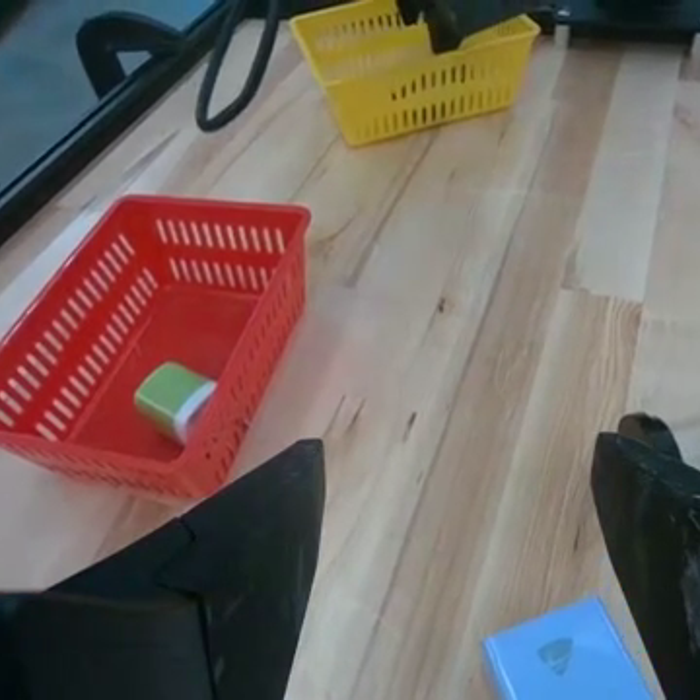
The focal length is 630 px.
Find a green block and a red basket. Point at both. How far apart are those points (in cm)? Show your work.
Green block: at (174, 405), depth: about 27.8 cm
Red basket: at (74, 341), depth: about 31.1 cm
Difference across the image: about 6.9 cm
Depth difference = 31.1 - 27.8 = 3.3 cm
Total distance = sqrt(difference across the image^2 + depth difference^2) = sqrt(6.9^2 + 3.3^2) = 7.6 cm
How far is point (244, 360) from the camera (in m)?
0.274
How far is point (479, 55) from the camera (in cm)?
42.0
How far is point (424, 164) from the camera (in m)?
0.428
